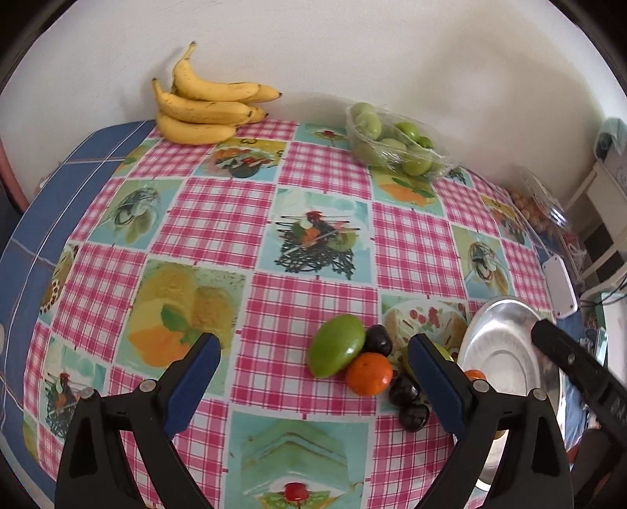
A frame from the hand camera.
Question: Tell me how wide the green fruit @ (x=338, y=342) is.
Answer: roughly 3.5 cm

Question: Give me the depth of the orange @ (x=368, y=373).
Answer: roughly 16.8 cm

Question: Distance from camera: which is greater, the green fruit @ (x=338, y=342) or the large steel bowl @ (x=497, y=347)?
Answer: the large steel bowl

